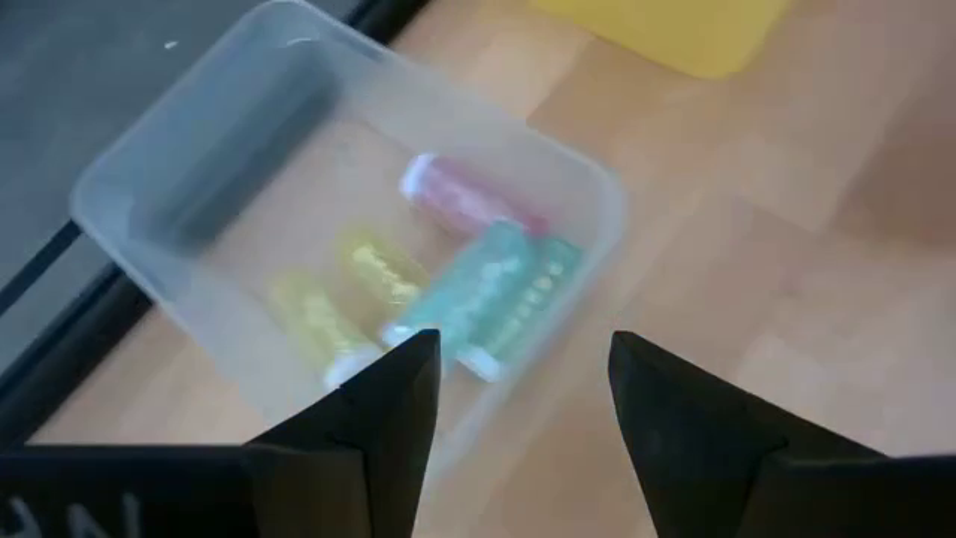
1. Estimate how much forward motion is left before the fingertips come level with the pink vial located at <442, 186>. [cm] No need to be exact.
Looks like 12 cm.
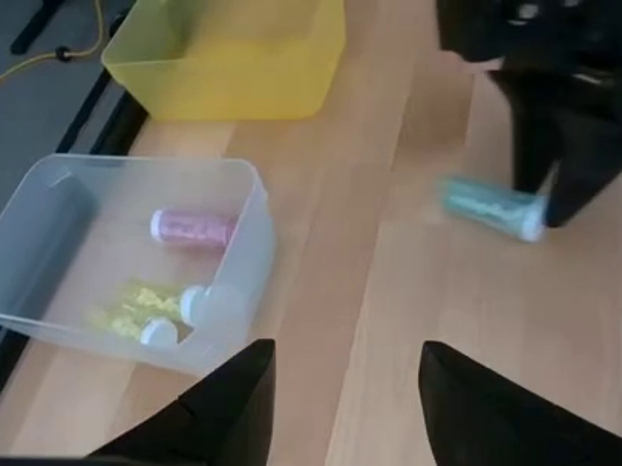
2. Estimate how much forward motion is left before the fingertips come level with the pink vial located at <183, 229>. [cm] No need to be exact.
Looks like 25 cm.
